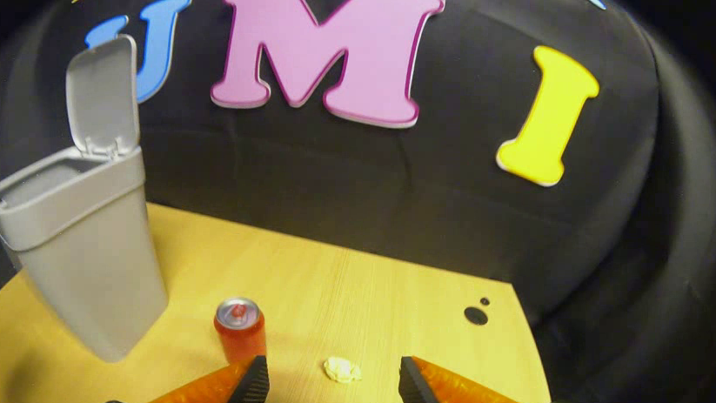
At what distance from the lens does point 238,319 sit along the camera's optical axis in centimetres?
25.5

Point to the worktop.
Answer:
(364,294)

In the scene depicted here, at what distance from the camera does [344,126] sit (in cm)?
47.5

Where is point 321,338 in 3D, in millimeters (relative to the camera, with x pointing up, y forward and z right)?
(-236, 378, -52)

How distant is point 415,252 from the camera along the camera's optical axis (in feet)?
1.998

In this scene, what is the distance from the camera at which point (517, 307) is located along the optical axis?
54.8cm

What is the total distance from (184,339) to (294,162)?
39.9cm

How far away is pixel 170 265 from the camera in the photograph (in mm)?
450

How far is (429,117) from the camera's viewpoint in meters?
0.459

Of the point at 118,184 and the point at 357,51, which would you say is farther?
the point at 357,51

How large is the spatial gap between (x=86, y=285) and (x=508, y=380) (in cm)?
63.3

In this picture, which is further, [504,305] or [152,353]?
[504,305]

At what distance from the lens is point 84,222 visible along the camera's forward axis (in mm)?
164

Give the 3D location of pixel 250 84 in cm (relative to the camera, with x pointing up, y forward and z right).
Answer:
(24.7, 43.7, -18.1)

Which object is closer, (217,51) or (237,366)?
(237,366)

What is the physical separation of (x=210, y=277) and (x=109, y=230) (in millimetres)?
286

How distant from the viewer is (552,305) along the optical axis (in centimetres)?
65.4

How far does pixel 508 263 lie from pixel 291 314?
52.2 cm
